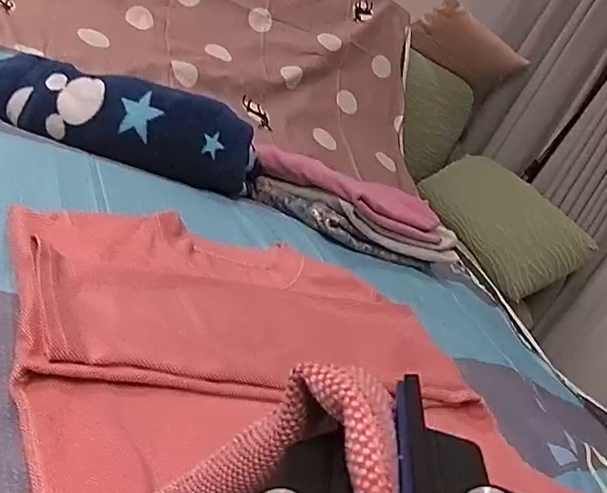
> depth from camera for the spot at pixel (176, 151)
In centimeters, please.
60.4 cm
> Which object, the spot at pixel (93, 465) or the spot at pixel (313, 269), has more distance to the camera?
the spot at pixel (313, 269)
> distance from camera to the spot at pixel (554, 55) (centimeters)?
165.4 cm
